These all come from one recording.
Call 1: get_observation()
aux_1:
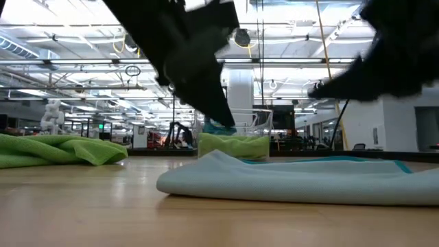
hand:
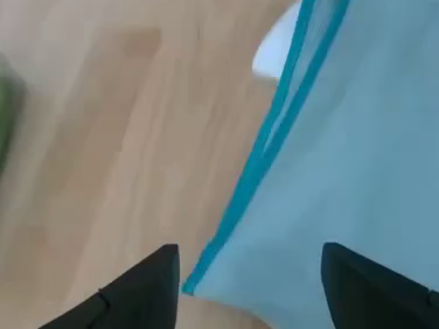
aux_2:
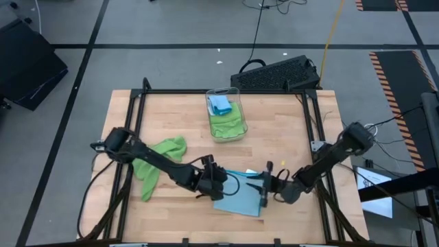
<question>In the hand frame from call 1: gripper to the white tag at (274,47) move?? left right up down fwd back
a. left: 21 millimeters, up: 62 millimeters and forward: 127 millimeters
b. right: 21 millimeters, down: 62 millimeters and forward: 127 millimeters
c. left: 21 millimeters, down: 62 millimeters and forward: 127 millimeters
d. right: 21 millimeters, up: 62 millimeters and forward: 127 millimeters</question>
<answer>d. right: 21 millimeters, up: 62 millimeters and forward: 127 millimeters</answer>
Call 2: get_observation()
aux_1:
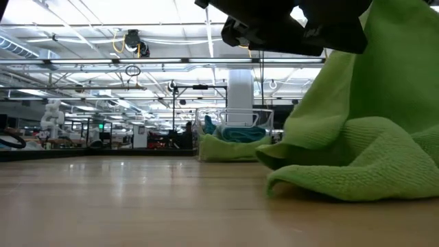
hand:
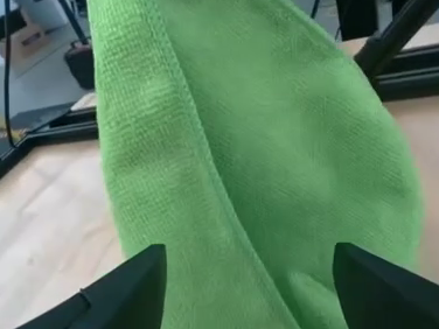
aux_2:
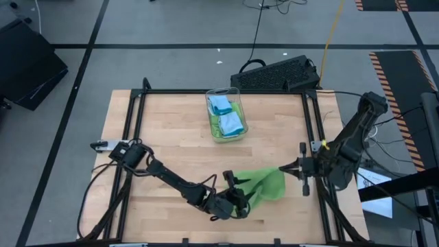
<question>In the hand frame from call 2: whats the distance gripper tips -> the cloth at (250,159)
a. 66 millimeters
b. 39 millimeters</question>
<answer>a. 66 millimeters</answer>
